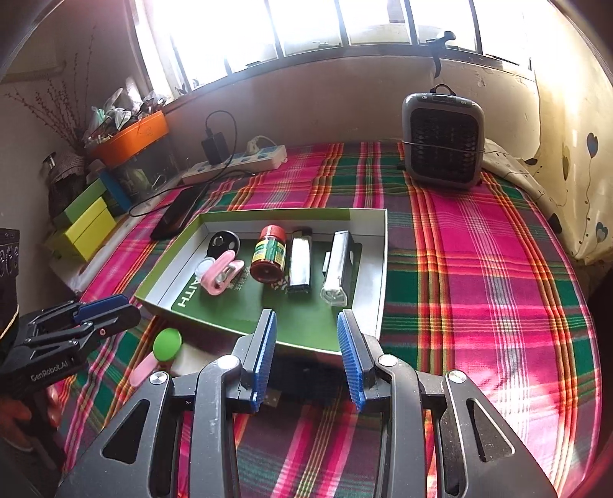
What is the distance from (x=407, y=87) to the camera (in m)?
0.339

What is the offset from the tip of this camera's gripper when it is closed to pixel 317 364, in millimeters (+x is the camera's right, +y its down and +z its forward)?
(7, 37, 21)

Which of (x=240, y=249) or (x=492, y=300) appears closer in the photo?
(x=492, y=300)

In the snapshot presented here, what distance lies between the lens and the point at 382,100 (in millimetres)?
378

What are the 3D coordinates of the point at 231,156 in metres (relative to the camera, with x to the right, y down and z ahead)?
(-0.166, -0.229, 0.484)

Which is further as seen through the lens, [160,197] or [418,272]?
[160,197]

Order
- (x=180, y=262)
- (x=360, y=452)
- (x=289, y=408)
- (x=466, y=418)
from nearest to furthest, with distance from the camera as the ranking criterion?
(x=466, y=418) → (x=360, y=452) → (x=289, y=408) → (x=180, y=262)

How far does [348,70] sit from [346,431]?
0.537 m

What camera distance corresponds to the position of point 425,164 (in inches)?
10.87

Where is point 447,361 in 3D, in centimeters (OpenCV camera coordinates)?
(10.5, 7.7, 13.8)

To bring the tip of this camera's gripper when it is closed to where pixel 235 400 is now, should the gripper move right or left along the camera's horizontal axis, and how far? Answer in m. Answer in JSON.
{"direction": "left", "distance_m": 0.024}

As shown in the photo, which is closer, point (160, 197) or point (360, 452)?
point (360, 452)

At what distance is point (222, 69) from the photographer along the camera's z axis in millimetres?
432

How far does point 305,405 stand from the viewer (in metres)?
0.143

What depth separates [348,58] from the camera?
333mm

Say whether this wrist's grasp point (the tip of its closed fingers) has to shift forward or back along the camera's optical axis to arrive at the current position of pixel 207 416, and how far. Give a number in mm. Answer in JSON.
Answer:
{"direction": "back", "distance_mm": 78}

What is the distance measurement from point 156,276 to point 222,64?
0.540 m

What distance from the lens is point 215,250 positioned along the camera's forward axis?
26.0cm

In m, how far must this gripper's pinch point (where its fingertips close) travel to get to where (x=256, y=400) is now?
0.065

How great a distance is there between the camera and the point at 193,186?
489 millimetres

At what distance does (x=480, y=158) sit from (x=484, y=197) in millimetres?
60

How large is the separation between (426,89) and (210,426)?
534 millimetres

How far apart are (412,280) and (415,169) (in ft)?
0.597

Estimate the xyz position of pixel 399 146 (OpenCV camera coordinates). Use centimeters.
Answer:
(19.1, -22.3, 41.0)

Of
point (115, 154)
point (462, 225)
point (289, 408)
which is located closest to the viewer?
point (289, 408)

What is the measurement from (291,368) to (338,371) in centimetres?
3.3

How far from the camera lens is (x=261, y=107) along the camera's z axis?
455 mm
